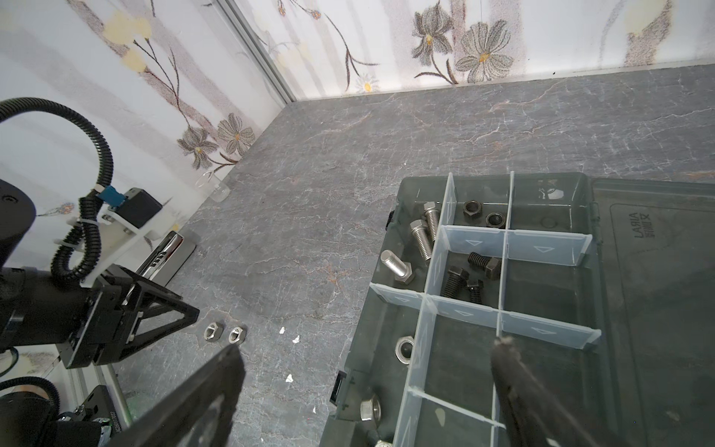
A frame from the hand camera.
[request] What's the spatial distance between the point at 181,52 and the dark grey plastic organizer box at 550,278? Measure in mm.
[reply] 822mm
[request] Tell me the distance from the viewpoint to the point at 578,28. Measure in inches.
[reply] 14.7in
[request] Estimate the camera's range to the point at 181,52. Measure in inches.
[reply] 23.4in
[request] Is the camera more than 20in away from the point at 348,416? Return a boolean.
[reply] False
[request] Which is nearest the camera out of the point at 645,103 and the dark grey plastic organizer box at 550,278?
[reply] The dark grey plastic organizer box at 550,278
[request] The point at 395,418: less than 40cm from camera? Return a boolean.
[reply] True
